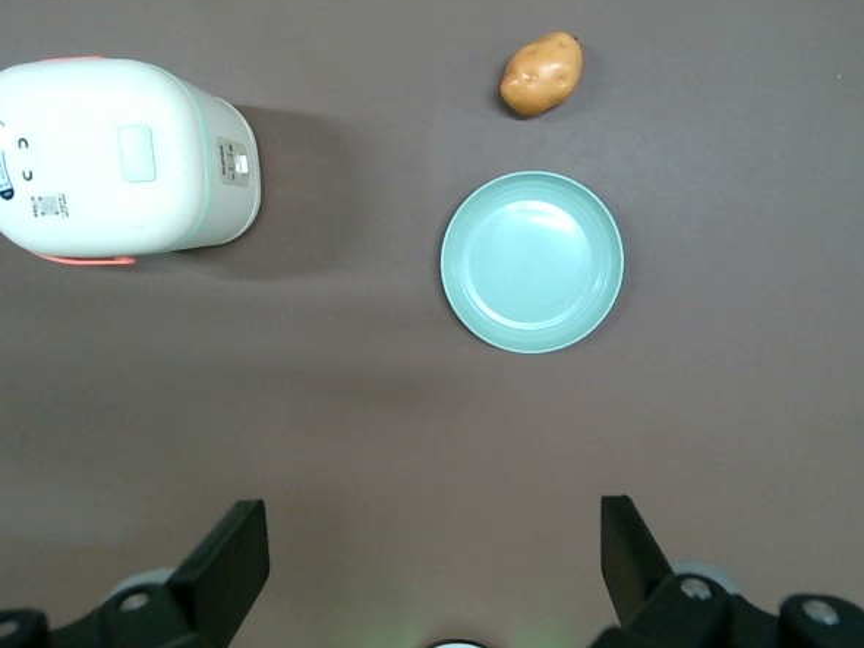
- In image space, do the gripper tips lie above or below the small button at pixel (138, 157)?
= below
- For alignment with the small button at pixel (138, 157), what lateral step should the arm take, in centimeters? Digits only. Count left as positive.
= +26.7
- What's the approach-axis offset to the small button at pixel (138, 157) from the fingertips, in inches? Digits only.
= 12.6
